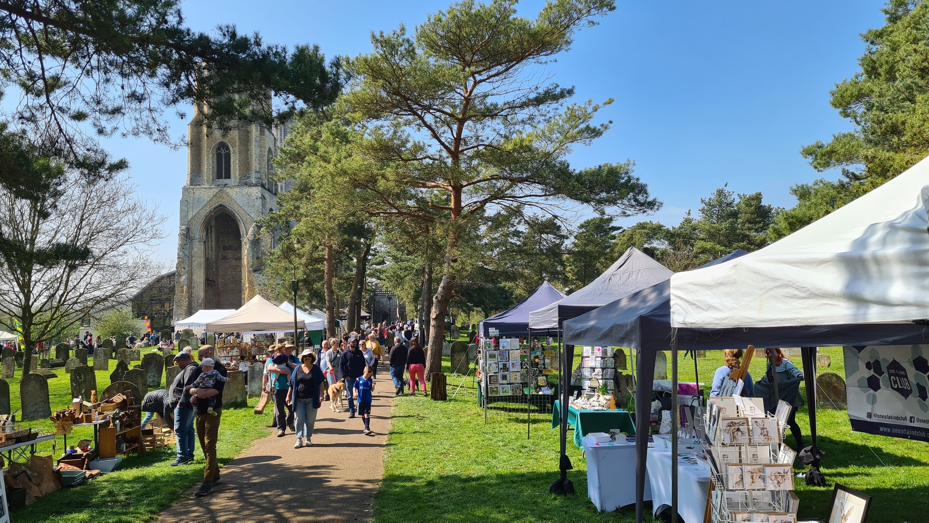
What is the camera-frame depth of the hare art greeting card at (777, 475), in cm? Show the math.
Edge pixels: (764, 476), (793, 476)
Real size across the line of sight ≈ 21.2 cm
Apparent size = 793 - 764 = 29 px
Focal length ≈ 590 px
Distance from the camera = focal length * real size / apparent size = 590 * 21.2 / 29 = 431.3 cm
